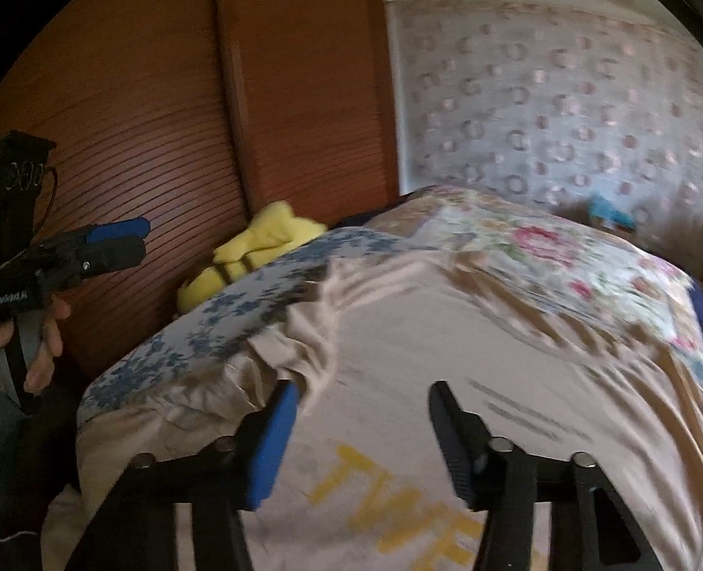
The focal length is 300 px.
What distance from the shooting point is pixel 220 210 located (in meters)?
0.76

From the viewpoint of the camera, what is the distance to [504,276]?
1.108 ft

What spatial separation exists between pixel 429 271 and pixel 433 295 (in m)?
0.05

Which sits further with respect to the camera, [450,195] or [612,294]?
[450,195]

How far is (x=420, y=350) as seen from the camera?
0.845ft

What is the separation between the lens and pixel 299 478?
0.17 metres

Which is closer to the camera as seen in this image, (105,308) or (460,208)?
(105,308)

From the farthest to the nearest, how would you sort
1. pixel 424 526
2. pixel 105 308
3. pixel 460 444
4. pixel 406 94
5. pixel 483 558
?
pixel 406 94, pixel 105 308, pixel 424 526, pixel 460 444, pixel 483 558

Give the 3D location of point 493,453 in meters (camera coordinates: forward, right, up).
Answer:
(0.065, 0.037, -0.042)

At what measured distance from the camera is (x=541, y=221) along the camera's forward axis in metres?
1.12

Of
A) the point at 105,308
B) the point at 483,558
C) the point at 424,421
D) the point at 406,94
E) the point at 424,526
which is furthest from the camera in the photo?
the point at 406,94

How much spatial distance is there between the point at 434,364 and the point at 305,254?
252 millimetres

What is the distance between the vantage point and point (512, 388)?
0.686 ft

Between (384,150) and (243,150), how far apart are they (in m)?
0.69

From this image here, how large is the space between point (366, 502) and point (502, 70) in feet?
7.04

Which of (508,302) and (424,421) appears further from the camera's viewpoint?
(508,302)

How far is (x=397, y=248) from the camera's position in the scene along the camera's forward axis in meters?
0.42

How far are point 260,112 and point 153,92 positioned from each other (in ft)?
1.08

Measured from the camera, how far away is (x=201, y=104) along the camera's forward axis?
599 mm

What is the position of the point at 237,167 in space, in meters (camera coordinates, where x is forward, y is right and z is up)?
(0.746, -0.300, 0.318)

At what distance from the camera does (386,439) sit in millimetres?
189

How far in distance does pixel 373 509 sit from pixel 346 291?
229 mm

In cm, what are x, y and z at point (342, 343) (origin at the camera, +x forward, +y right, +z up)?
(27.5, -0.8, -5.2)
